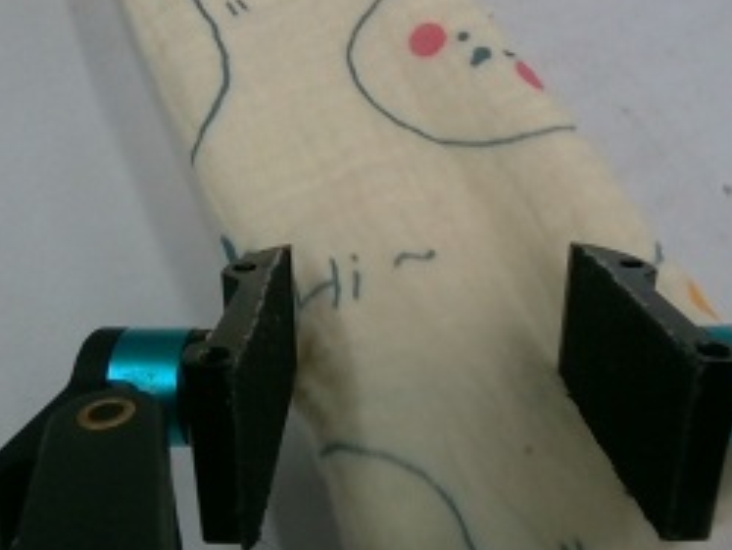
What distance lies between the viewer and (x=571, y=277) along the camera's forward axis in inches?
3.47

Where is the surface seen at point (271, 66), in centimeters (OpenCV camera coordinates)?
(-2.0, -4.4, 13.3)

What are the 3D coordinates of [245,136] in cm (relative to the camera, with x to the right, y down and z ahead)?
(-2.2, -2.6, 11.8)

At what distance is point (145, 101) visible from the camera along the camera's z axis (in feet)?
0.51

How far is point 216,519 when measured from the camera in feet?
0.23

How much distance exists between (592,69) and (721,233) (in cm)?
4.8

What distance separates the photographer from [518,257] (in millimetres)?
99

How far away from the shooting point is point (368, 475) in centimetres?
8.7

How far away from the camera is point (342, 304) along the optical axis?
0.10 metres

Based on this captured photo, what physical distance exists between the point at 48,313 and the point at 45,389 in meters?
0.02

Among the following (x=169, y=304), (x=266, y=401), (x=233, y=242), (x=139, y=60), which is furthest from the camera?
(x=139, y=60)

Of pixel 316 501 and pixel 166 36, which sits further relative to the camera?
pixel 166 36

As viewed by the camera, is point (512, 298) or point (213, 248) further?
point (213, 248)

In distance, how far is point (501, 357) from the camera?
3.66 inches

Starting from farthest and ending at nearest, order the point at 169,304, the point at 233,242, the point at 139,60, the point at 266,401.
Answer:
1. the point at 139,60
2. the point at 169,304
3. the point at 233,242
4. the point at 266,401

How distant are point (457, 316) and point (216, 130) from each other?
0.06 metres

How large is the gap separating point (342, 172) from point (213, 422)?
0.06 meters

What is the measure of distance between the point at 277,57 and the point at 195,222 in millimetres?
39

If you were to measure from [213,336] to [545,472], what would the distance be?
4.8 centimetres

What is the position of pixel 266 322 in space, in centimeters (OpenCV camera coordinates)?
(-1.2, 0.6, 7.9)

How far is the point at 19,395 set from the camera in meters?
0.13

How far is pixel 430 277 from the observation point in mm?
99
